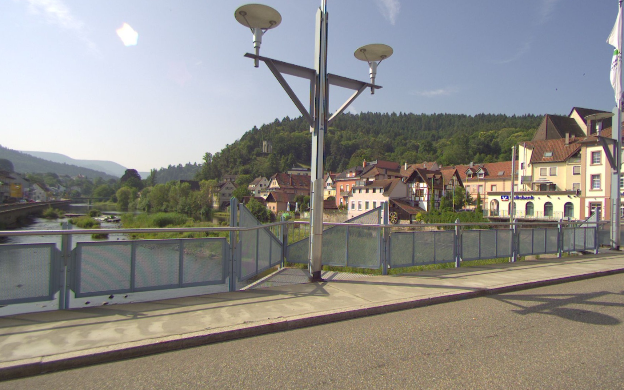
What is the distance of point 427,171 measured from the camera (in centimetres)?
7725

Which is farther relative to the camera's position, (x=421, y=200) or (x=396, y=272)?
(x=421, y=200)

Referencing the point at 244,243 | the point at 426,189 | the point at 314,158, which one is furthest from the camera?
the point at 426,189

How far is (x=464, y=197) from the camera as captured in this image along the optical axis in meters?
77.3

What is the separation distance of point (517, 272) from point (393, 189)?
7077 centimetres

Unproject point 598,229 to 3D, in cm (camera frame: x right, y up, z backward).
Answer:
(1098, -127, -1379)

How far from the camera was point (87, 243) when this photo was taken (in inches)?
189

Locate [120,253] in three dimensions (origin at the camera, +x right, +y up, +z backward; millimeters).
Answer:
(-2702, -794, -5031)

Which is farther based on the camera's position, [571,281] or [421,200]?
[421,200]

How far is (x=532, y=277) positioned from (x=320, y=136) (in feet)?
16.1

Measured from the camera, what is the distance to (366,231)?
7406 millimetres

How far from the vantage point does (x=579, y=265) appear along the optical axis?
8.57 m

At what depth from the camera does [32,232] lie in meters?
4.38

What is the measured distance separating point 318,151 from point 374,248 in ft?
7.47

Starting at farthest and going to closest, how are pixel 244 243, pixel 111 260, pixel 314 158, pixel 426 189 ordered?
pixel 426 189
pixel 314 158
pixel 244 243
pixel 111 260

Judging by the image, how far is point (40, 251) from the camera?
4537mm

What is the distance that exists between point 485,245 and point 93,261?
8.53 meters

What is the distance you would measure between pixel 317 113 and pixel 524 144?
74774mm

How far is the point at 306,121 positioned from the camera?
6633 mm

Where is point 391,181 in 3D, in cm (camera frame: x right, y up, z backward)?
(1719, 278, -7739)

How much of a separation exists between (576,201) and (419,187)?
102 feet

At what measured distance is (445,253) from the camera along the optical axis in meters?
8.37

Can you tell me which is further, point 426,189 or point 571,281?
point 426,189
